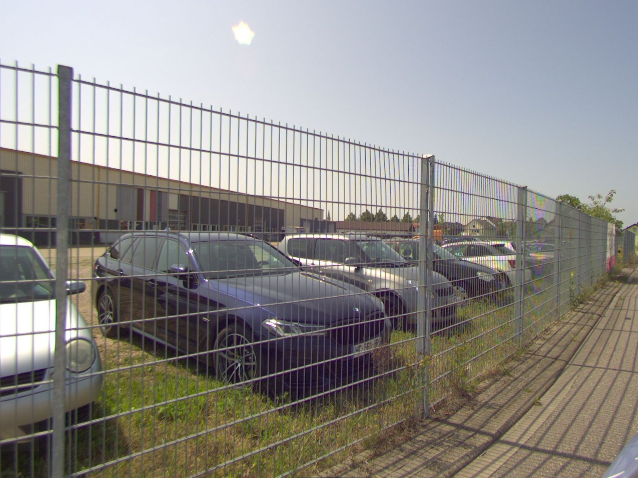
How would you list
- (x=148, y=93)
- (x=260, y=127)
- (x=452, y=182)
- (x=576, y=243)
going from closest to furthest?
(x=148, y=93) < (x=260, y=127) < (x=452, y=182) < (x=576, y=243)

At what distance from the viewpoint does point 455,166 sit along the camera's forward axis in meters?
3.40

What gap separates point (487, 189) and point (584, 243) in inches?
264

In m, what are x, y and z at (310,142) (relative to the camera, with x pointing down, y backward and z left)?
(-0.58, -2.47, 0.05)

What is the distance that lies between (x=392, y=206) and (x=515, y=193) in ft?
8.56

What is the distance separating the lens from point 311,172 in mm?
2444

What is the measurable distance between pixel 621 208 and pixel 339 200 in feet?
55.6

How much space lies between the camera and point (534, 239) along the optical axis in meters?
5.39

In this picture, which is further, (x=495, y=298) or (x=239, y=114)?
(x=495, y=298)

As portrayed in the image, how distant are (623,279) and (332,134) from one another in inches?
601

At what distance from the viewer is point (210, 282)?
14.0 ft

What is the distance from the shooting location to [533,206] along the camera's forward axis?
5254 mm

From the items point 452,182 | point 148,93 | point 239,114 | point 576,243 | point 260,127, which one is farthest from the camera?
point 576,243

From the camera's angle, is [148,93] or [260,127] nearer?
[148,93]

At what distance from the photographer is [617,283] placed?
486 inches

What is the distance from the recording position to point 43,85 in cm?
160

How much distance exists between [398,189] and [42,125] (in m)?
2.16

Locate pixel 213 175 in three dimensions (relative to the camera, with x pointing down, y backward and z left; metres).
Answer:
(-0.31, -2.03, 0.53)

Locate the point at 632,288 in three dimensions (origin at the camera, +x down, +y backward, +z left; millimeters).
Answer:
(1424, -11506, -9384)

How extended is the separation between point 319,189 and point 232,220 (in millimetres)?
67095

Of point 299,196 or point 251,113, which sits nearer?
point 251,113

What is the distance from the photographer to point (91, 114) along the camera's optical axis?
5.61 ft

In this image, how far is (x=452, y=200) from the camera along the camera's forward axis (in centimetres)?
335
